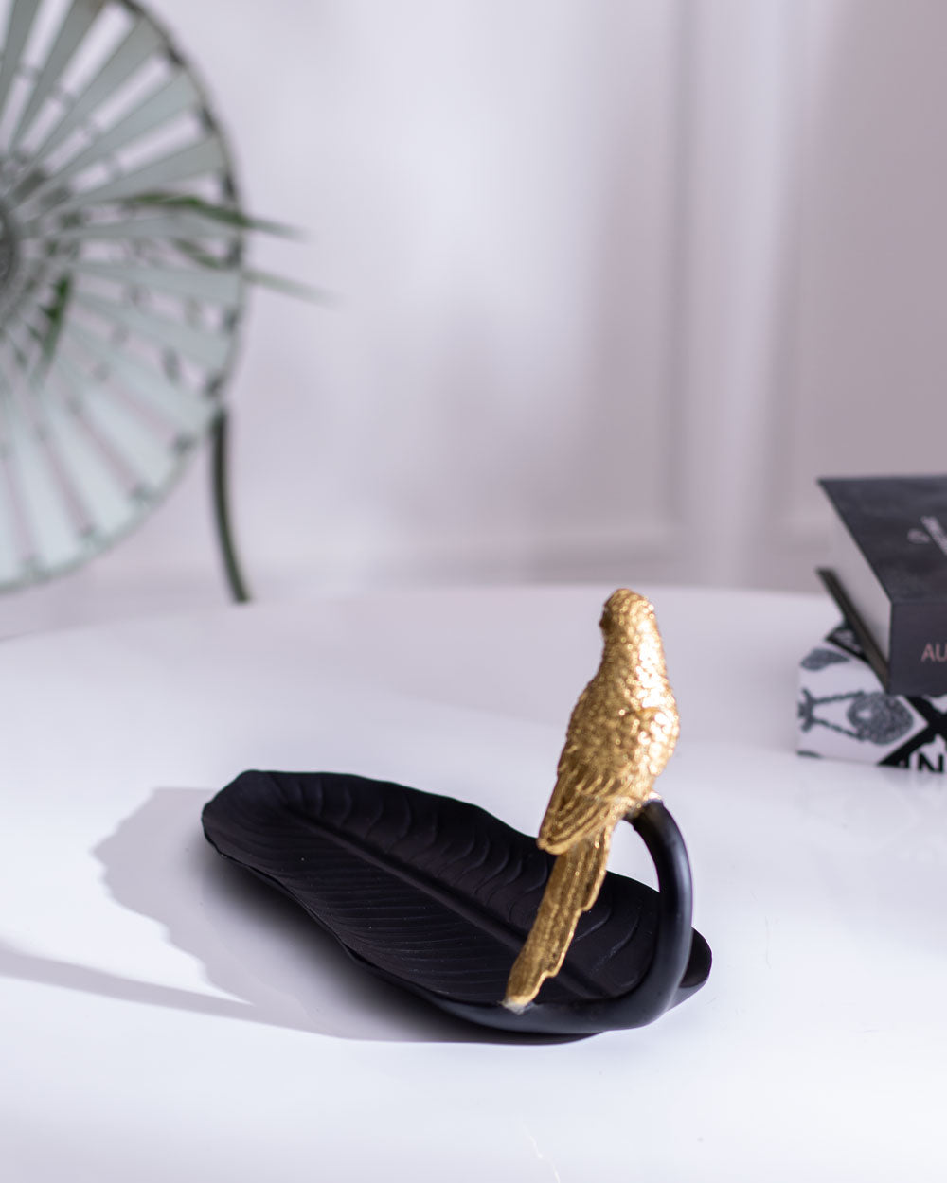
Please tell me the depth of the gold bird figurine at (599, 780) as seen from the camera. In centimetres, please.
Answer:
approx. 74.8 centimetres
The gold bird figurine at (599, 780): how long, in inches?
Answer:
approx. 6.2 inches
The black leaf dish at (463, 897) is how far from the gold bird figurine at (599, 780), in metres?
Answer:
approx. 0.171 metres
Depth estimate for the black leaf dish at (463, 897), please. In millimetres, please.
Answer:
approx. 897 millimetres
